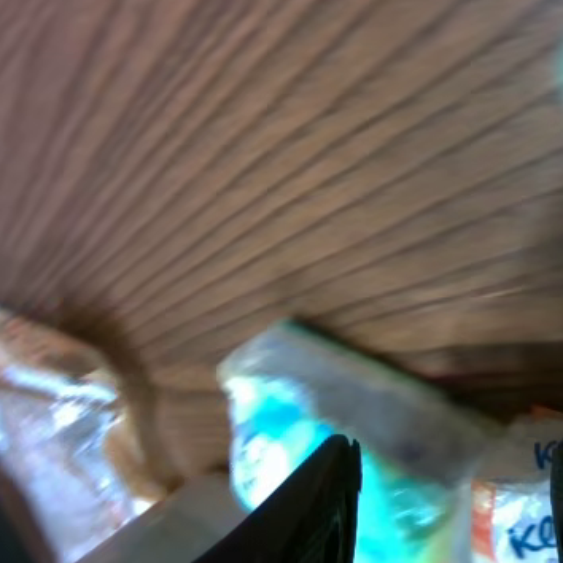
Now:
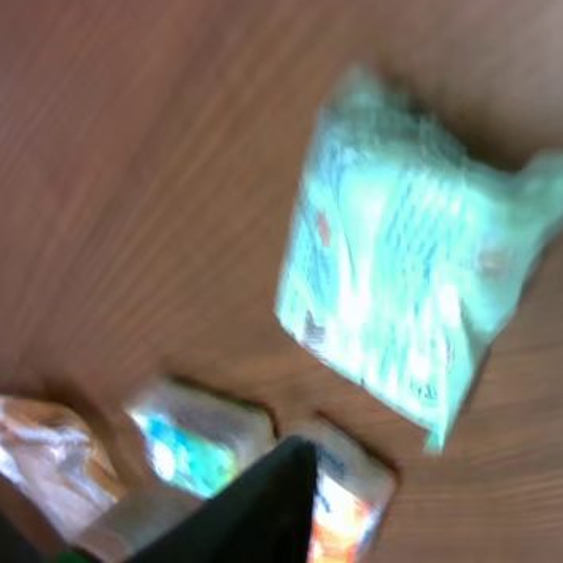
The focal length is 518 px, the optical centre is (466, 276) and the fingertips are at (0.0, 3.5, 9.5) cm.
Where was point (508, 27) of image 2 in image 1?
out of view
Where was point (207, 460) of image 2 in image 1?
[379, 498]
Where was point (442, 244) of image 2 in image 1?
out of view
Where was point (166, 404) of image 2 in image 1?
[294, 367]
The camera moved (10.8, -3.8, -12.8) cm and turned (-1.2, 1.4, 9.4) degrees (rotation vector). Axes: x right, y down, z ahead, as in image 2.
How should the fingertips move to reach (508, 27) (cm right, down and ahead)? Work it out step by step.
In image 1: out of view, so can't triangulate
Depth by eye: about 13.3 cm
Right of the camera = (x - centre x) * depth / focal length = (508 - 466) * 13.3 / 518 = 1.1 cm
Down from the camera = (y - centre y) * depth / focal length = (27 - 276) * 13.3 / 518 = -6.4 cm
Offset = (right, down, depth) - fingertips = (1.1, -6.4, 13.3) - (0.0, 3.5, 9.5) = (1.1, -9.9, 3.8) cm
Between the fingers? no
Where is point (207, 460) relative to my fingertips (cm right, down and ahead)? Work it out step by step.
In image 1: (379, 498)
Lens distortion: small
Without the rotation = (379, 498) rotated by (1.2, -1.4, -9.4) degrees = (403, 498)
Parallax in x = 403 - 207 = 196 px
Pixels from centre = 403 - 466 = -63 px
Depth = (focal length * move right - pixels from centre * move ahead) / parallax = (518 * 10.8 - (-63) * (-12.8)) / 196 = (5594.4 - 806.4) / 196 = 4788 / 196 = 24.4 cm
Right of the camera: about -12.3 cm
Down from the camera: about 8.8 cm
Offset = (right, down, depth) - fingertips = (-12.3, 8.8, 24.4) - (0.0, 3.5, 9.5) = (-12.3, 5.3, 14.9) cm
Between the fingers? no
